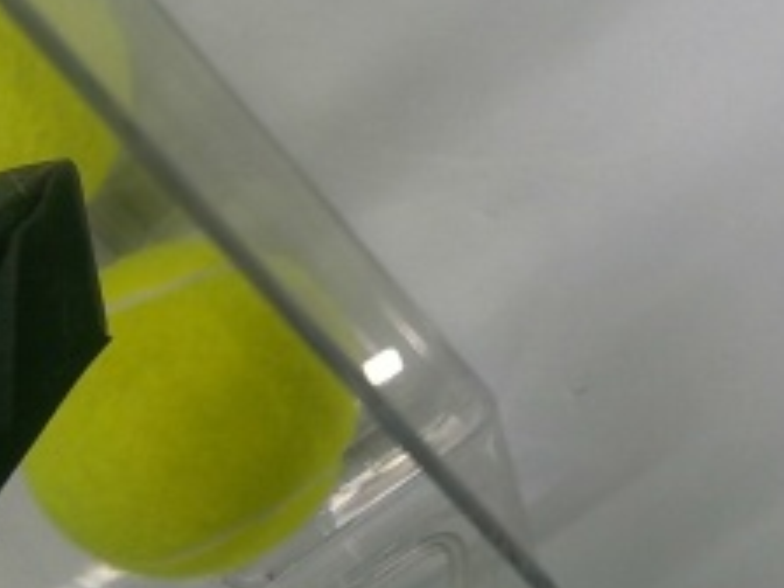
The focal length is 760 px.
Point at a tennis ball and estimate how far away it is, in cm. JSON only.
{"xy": [187, 456], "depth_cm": 13.6}
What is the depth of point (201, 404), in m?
0.14
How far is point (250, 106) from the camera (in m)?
0.18
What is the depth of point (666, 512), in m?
0.21
